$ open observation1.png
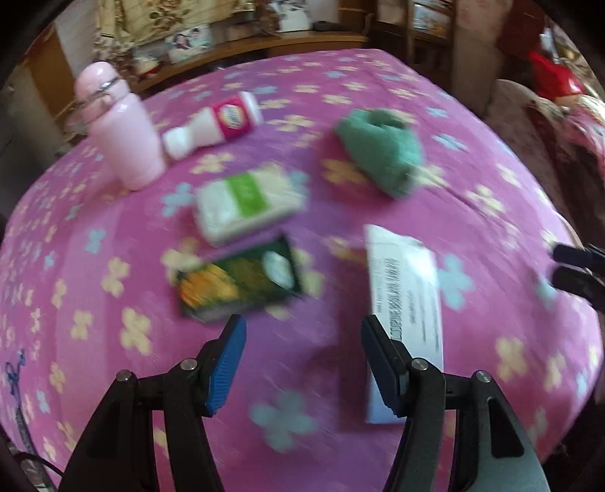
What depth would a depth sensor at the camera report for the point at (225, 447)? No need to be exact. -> About 108 millimeters.
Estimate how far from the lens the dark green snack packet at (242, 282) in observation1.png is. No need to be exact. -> About 146 millimeters.
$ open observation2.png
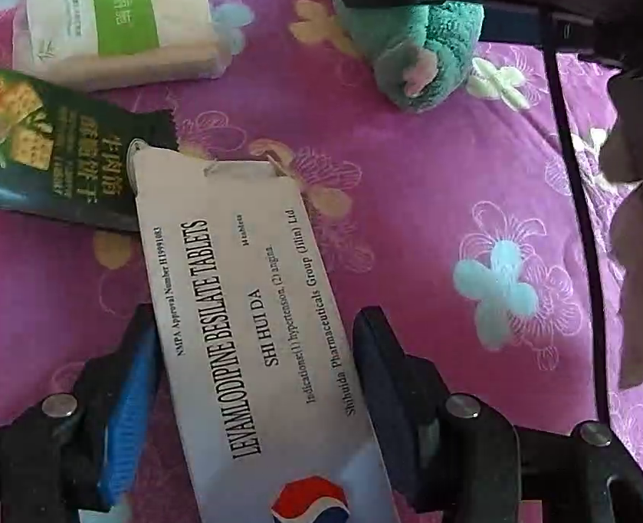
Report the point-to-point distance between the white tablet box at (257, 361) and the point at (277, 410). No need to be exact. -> About 12 millimeters.
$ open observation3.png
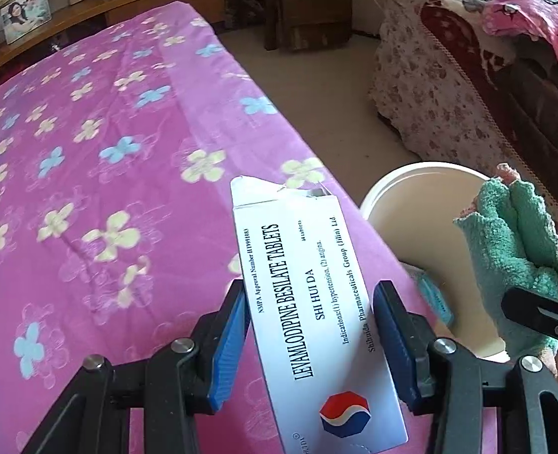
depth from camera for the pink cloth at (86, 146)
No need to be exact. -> About 268 millimeters.
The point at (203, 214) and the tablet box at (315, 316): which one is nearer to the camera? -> The tablet box at (315, 316).
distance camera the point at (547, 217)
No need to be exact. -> About 122 millimeters.
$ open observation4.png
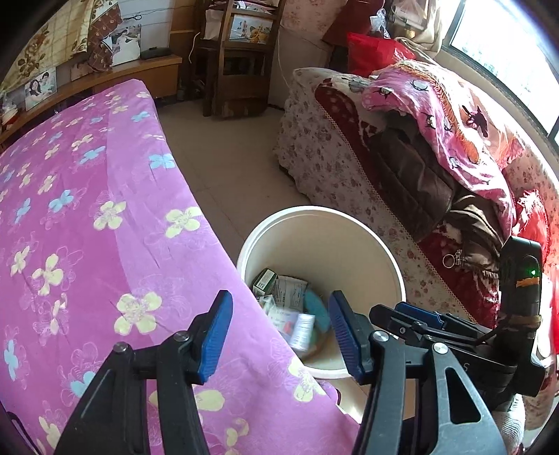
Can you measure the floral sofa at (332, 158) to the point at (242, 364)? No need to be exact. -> About 652 millimeters.
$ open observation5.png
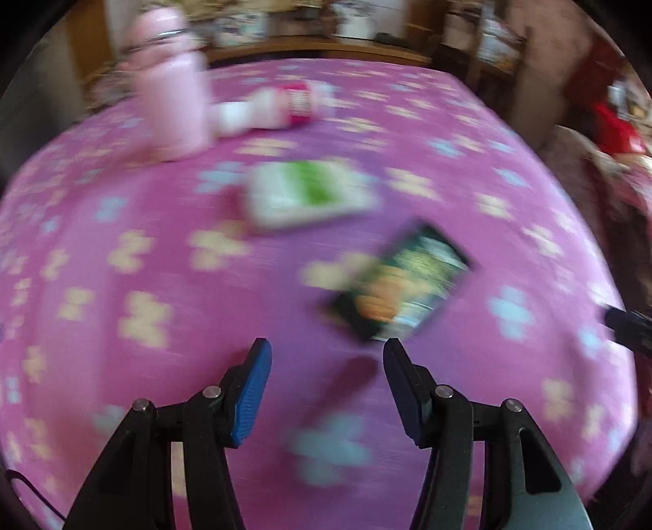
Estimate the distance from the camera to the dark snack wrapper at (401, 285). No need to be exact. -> About 147 millimeters.
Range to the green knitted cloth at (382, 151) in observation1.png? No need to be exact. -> About 158 millimeters.
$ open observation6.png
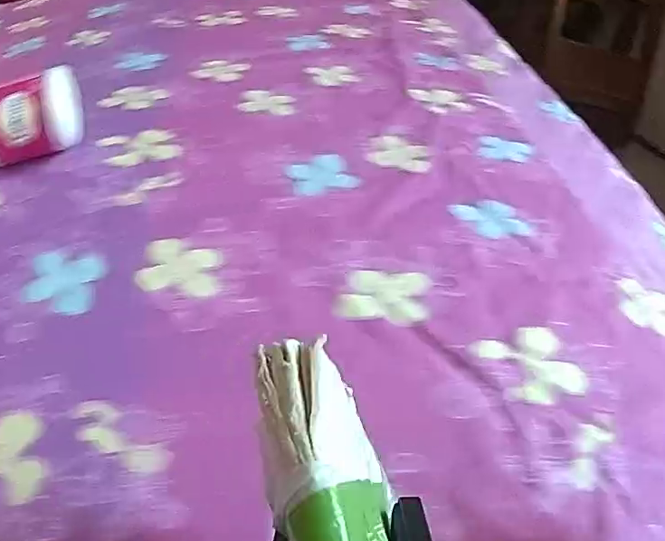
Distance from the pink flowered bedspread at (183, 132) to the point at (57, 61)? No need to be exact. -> About 183 millimeters.
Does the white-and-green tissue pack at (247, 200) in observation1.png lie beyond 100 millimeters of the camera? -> Yes.
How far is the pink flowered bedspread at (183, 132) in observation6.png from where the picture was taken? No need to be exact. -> About 321 millimeters.
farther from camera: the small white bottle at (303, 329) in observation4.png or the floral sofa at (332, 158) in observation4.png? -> The floral sofa.
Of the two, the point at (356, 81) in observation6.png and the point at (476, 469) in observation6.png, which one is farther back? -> The point at (356, 81) in observation6.png.
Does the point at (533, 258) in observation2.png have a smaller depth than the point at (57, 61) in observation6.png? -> Yes.
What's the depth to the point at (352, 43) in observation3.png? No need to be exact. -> About 1321 millimeters.
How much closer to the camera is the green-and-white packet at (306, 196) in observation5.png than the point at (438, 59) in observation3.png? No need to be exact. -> 415 millimeters.
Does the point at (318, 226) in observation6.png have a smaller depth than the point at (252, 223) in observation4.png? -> Yes.
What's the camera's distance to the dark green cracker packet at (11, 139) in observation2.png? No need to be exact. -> About 99 millimeters.
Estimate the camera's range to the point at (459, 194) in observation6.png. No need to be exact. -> About 308 millimeters.
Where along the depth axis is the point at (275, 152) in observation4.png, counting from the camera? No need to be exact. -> About 920 millimeters.
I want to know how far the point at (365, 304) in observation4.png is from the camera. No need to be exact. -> About 382 millimeters.
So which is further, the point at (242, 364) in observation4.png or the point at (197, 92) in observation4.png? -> The point at (197, 92) in observation4.png.
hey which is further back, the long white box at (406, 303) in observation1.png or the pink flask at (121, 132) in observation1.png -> The pink flask.
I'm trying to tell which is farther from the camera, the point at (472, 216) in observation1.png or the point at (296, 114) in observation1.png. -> The point at (296, 114) in observation1.png.
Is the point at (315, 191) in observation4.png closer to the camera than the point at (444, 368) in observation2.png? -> No.
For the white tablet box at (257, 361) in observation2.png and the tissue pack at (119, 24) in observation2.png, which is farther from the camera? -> The tissue pack.
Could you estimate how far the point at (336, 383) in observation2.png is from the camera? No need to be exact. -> About 110 millimeters.
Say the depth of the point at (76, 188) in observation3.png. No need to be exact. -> About 238 millimeters.
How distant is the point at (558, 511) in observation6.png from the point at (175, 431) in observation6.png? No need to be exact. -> About 139 millimeters.
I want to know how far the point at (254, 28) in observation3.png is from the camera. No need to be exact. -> About 1425 millimeters.
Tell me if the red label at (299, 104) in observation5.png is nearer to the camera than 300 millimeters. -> Yes.
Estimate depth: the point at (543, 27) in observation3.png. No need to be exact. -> About 282 millimeters.
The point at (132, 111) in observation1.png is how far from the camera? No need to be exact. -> About 150 millimeters.
